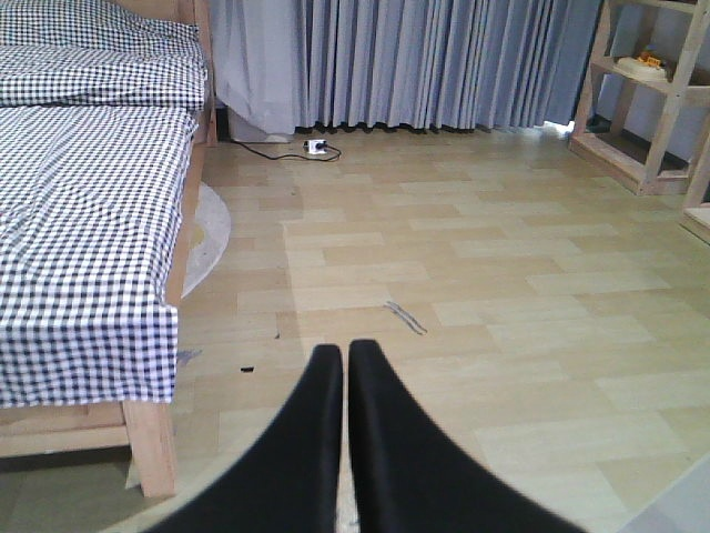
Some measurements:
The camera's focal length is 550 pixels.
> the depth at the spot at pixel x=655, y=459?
It's 1.28 metres away.
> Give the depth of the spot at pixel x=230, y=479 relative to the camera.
The camera is 0.07 metres from the spot at pixel x=230, y=479.
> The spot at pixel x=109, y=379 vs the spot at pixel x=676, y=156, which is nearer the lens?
The spot at pixel x=109, y=379 is closer.
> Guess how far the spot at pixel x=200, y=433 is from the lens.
Estimated at 1.25 metres.
